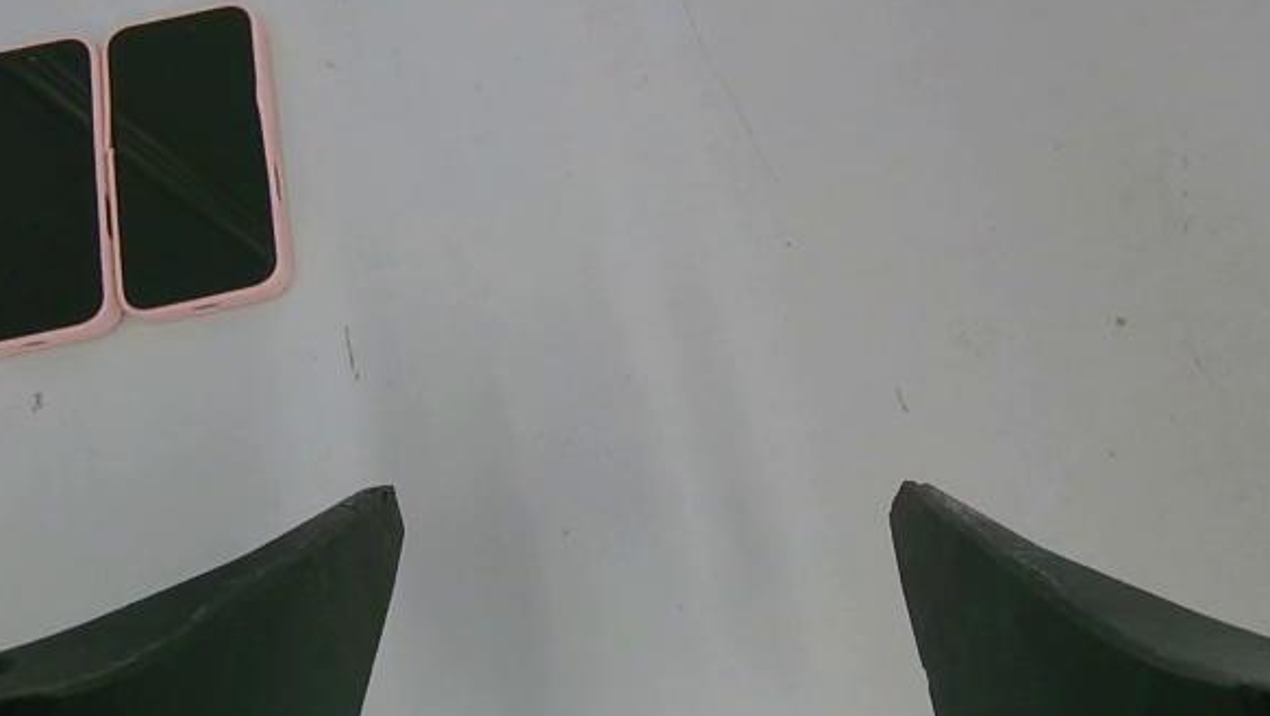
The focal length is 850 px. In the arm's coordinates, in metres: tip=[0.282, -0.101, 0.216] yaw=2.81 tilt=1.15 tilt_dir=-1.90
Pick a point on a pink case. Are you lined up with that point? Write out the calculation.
Pink case: at (109, 316)
Where the gripper would land if it went straight down: (664, 573)
Offset right in the image ~ -0.244 m
Offset up in the image ~ 0.112 m
Image right, in the arm's axes = (cos(yaw), sin(yaw)) = (cos(2.81), sin(2.81)) = (-0.946, 0.326)
Image up, in the arm's axes = (-sin(yaw), cos(yaw)) = (-0.326, -0.946)
Move = offset right * image right + offset up * image up = -0.244 * (-0.946, 0.326) + 0.112 * (-0.326, -0.946) = (0.194, -0.185) m
Target = tip + move = (0.282, -0.101) + (0.194, -0.185) = (0.476, -0.286) m
Distance to move = sqrt(0.194**2 + (-0.185)**2) = 0.268 m
Lined up (within 0.02 m)? 0.268 >= 0.02, so no
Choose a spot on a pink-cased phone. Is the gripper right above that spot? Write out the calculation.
Pink-cased phone: at (279, 281)
Where the gripper would land if it went straight down: (664, 573)
Offset right in the image ~ -0.169 m
Offset up in the image ~ 0.127 m
Image right, in the arm's axes = (cos(yaw), sin(yaw)) = (cos(2.81), sin(2.81)) = (-0.946, 0.326)
Image up, in the arm's axes = (-sin(yaw), cos(yaw)) = (-0.326, -0.946)
Move = offset right * image right + offset up * image up = -0.169 * (-0.946, 0.326) + 0.127 * (-0.326, -0.946) = (0.118, -0.175) m
Target = tip + move = (0.282, -0.101) + (0.118, -0.175) = (0.400, -0.276) m
Distance to move = sqrt(0.118**2 + (-0.175)**2) = 0.211 m
Lined up (within 0.02 m)? 0.211 >= 0.02, so no
